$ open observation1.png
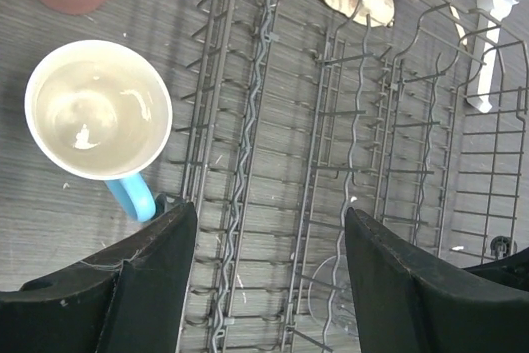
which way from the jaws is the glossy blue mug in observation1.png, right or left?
left

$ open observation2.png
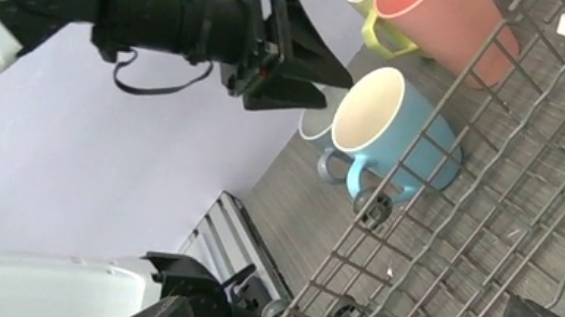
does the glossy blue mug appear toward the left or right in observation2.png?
right

